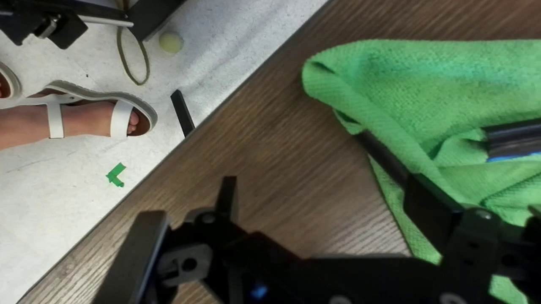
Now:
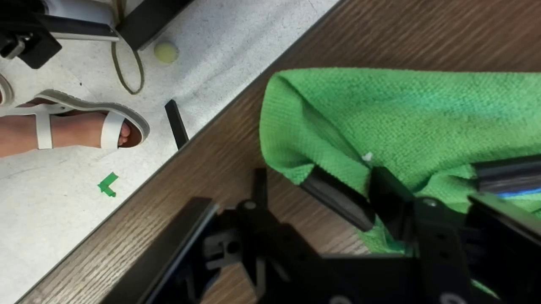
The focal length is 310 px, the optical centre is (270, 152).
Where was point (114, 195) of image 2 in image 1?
[122, 185]
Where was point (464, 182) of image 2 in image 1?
[474, 145]
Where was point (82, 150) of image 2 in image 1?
[90, 142]
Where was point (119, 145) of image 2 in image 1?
[128, 133]
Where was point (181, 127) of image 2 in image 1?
[187, 116]
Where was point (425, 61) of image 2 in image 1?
[434, 32]
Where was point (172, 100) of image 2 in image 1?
[178, 90]
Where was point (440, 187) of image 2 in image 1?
[453, 150]
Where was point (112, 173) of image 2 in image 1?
[120, 163]
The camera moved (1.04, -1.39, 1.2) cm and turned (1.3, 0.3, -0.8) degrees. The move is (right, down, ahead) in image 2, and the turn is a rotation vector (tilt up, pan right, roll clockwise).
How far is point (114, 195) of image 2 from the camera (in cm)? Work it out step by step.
Same point in image 1: (122, 185)
Lens distortion: small
With the camera's turn undone = (122, 185) rotated by (-1.3, -0.3, 0.8) degrees = (119, 190)
Parallax in x = 119 − 114 = 5 px, too small to triangulate
Depth ≈ 101.3 cm
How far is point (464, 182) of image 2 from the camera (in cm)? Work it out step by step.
Same point in image 1: (474, 145)
Lens distortion: small
With the camera's turn undone = (474, 145) rotated by (-1.3, -0.3, 0.8) degrees = (472, 155)
Parallax in y = 155 − 182 = -27 px
Pixels from centre = 155 − 152 = 3 px
Depth = (focal length × move down − pixels from centre × move ahead) ÷ parallax = (310 × (-1.39) − 3 × 1.2) ÷ (-27) = (-430.9 − 3.6) ÷ (-27) = -434.5 ÷ (-27) = 16.1 cm
